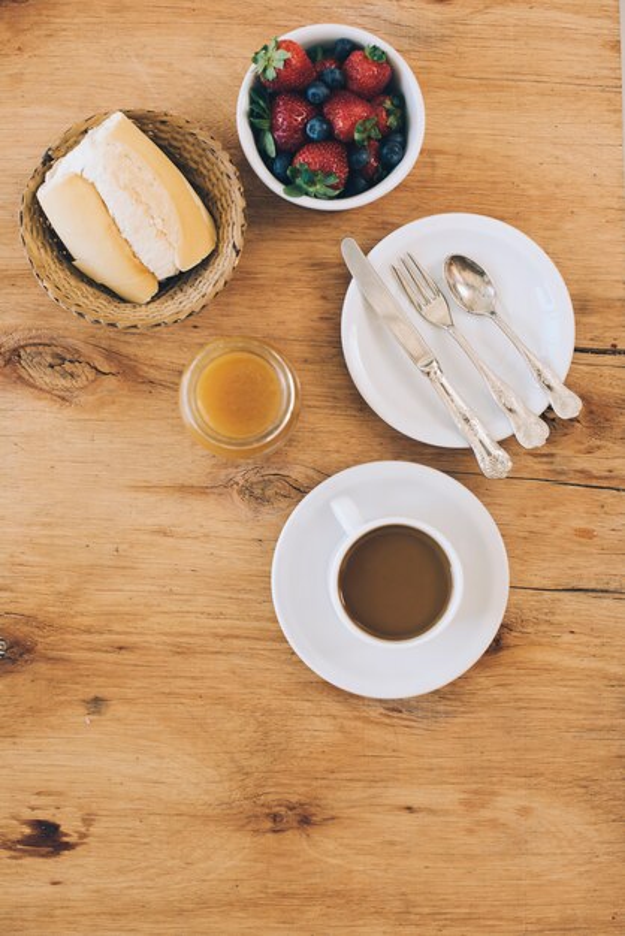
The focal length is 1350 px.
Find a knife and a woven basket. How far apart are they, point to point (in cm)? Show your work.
Knife: at (425, 361), depth ≈ 90.3 cm
Woven basket: at (172, 290), depth ≈ 90.5 cm
Difference across the image ≈ 17.5 cm
Depth difference = 90.5 - 90.3 = 0.2 cm
Total distance = sqrt(difference across the image^2 + depth difference^2) = sqrt(17.5^2 + 0.2^2) = 17.5 cm
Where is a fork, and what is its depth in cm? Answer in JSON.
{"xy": [492, 380], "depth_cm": 90.5}
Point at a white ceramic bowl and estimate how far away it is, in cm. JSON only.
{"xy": [399, 84], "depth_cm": 89.3}
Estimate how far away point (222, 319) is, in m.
0.933
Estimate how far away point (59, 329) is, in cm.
93.6
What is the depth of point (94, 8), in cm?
93.7
